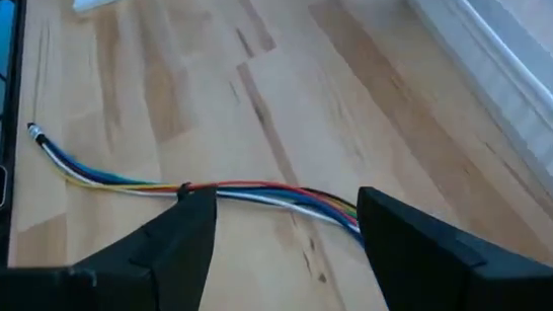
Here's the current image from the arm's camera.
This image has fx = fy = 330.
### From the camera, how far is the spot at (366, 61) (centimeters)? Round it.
Approximately 27 centimeters.

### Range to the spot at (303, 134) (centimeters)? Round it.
26 centimeters or so.

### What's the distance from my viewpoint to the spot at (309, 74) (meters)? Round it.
The camera is 0.28 meters from the spot at (309, 74).

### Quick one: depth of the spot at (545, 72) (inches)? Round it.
It's about 9 inches away.

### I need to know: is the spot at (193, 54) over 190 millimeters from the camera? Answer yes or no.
Yes

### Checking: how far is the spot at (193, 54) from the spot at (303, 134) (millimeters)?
roughly 147 millimeters

